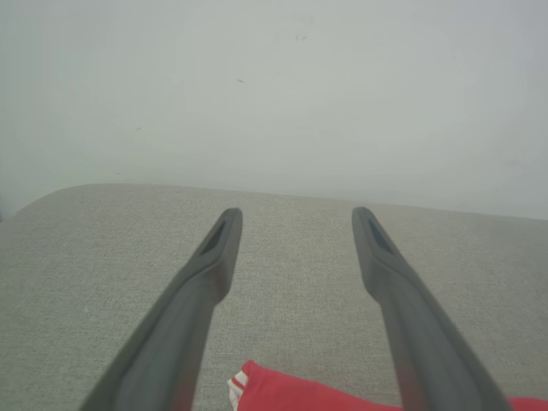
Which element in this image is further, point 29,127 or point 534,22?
point 29,127

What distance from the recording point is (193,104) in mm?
592

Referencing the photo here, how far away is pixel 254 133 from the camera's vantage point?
61.1 cm

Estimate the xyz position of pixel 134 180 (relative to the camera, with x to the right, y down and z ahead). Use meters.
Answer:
(-0.323, -0.059, 0.692)

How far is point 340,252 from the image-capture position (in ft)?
1.18

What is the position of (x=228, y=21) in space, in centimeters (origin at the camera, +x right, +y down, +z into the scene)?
(-8.4, -33.6, 51.0)

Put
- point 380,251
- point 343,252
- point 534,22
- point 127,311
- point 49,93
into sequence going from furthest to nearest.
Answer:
point 49,93
point 534,22
point 343,252
point 127,311
point 380,251

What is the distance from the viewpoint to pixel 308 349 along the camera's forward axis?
0.809 feet

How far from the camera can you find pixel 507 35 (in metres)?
0.48

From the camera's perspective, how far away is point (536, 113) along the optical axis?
0.54 m

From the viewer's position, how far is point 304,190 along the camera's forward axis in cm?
67.3

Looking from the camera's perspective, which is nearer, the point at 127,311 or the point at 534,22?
the point at 127,311

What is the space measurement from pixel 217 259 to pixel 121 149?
2.198 ft

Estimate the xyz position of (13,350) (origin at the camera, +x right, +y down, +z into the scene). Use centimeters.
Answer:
(-20.8, 11.6, 24.0)

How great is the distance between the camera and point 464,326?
0.27 metres

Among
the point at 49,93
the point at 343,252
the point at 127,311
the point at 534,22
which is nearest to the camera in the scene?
the point at 127,311

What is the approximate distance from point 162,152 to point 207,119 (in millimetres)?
131

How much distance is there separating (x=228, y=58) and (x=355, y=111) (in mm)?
272

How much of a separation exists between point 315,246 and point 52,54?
2.047 ft

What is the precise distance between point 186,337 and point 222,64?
575 mm

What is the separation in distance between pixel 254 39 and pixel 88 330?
50.9 cm

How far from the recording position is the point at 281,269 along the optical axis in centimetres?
32.8
